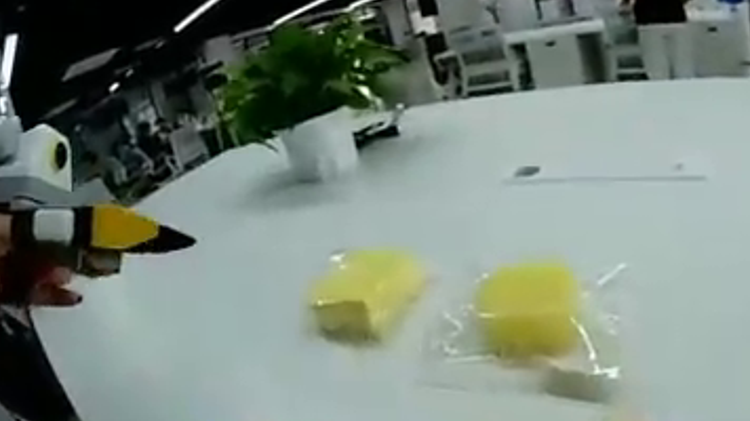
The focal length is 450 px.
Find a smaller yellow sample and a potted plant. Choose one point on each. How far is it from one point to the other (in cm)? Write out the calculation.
Smaller yellow sample: at (361, 297), depth ≈ 37.1 cm
Potted plant: at (295, 93), depth ≈ 77.0 cm
Gap across the image ≈ 38.4 cm
Depth gap = 77.0 - 37.1 = 39.9 cm
Total distance = sqrt(gap across the image^2 + depth gap^2) = sqrt(38.4^2 + 39.9^2) = 55.4 cm
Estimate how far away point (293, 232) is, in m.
0.669
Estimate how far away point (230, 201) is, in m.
1.003
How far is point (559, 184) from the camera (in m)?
0.564
